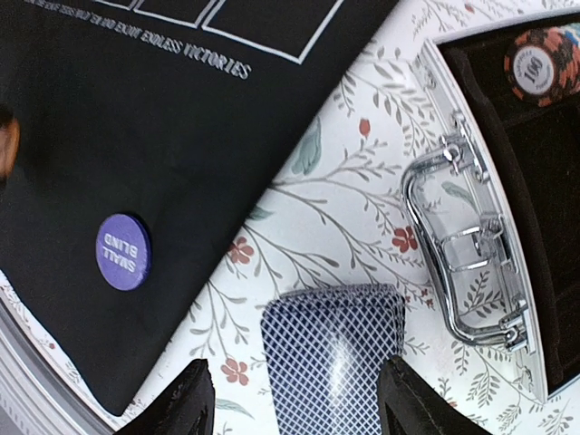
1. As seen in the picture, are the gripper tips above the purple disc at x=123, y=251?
Nope.
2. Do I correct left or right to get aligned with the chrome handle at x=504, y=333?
Right.
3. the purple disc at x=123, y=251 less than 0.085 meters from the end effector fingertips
Nope.
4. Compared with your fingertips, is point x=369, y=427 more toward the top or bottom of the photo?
Bottom.
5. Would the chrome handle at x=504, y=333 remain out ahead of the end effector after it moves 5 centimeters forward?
Nope.
